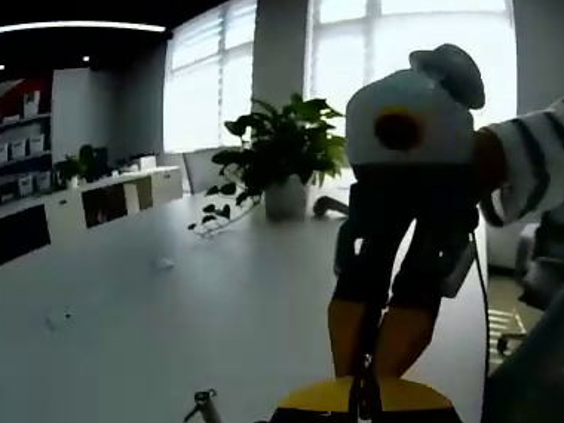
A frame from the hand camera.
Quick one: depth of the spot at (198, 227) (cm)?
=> The depth is 87.8 cm.
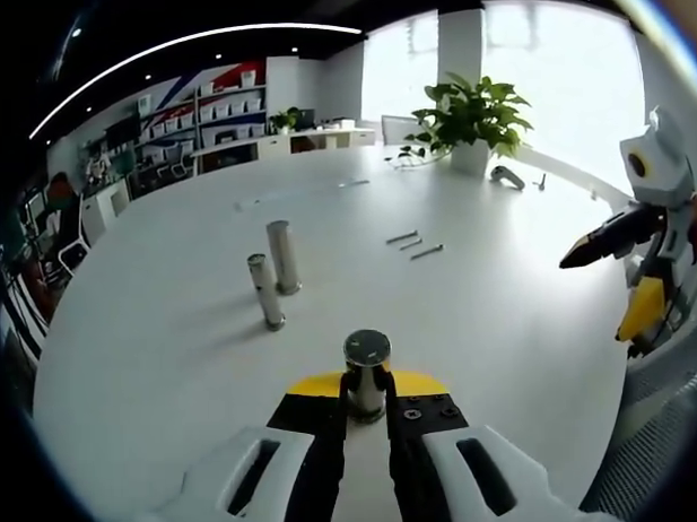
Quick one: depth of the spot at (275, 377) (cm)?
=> The depth is 14.4 cm.
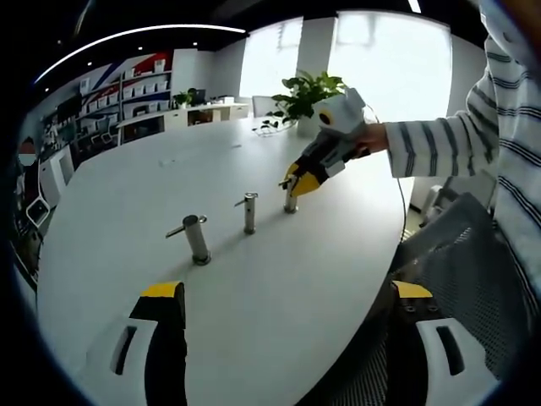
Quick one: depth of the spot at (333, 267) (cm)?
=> The depth is 22.6 cm.
